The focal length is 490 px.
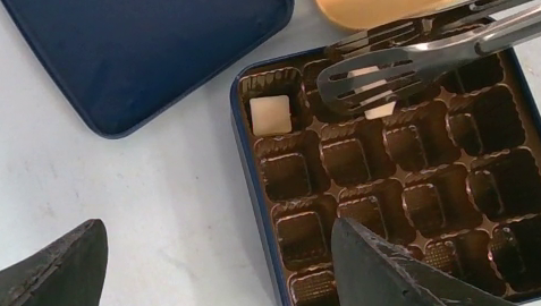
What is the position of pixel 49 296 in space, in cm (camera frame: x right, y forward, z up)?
(-4.5, 9.5, -3.0)

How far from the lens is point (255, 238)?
0.349m

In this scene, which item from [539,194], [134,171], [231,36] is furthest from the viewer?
[231,36]

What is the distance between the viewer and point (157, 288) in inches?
13.24

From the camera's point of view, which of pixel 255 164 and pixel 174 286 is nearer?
pixel 255 164

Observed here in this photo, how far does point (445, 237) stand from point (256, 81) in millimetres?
156

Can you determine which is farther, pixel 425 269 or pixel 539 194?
pixel 539 194

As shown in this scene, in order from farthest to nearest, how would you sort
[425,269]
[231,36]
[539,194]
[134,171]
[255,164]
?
1. [231,36]
2. [134,171]
3. [539,194]
4. [255,164]
5. [425,269]

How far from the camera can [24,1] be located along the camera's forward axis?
0.374 m

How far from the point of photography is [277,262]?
0.957ft

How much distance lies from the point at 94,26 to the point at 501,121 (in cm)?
30.5

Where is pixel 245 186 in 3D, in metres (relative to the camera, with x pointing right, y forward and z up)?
(-0.019, 0.356, -0.025)

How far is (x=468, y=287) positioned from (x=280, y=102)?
0.861 feet

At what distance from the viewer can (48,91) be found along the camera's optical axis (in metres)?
0.361

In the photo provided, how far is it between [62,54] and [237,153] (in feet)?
0.514

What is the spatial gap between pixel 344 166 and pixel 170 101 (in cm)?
13.5

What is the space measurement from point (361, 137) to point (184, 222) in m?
0.141

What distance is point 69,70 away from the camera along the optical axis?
0.365m

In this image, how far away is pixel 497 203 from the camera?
360 millimetres

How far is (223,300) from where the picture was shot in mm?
338

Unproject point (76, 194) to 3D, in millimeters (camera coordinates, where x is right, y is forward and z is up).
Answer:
(-143, 346, -30)

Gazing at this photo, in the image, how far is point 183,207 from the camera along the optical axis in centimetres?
34.9

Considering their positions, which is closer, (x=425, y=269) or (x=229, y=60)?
(x=425, y=269)
